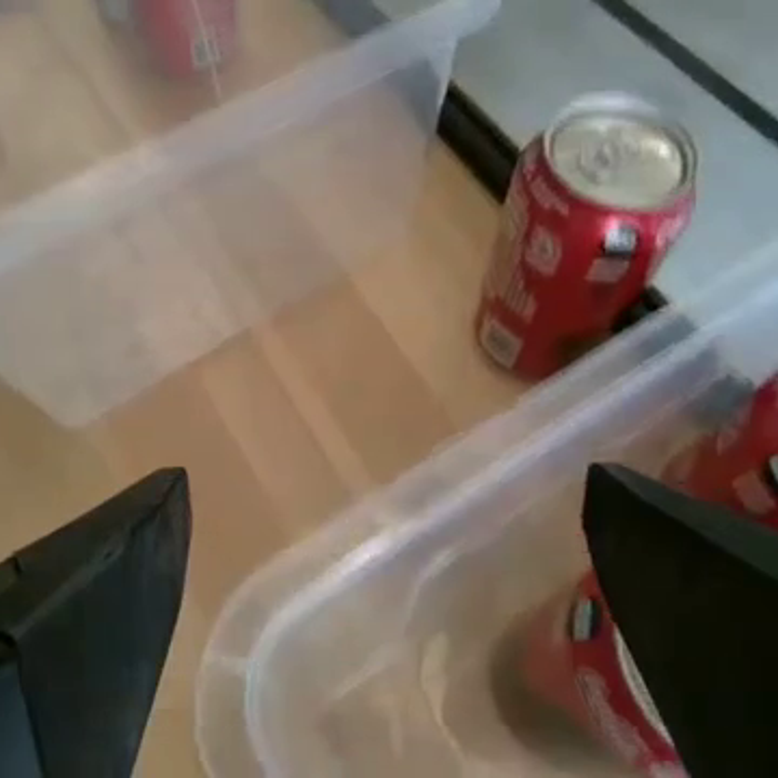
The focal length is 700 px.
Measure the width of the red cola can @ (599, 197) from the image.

0.062 m.

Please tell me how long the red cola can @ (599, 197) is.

0.125 m.

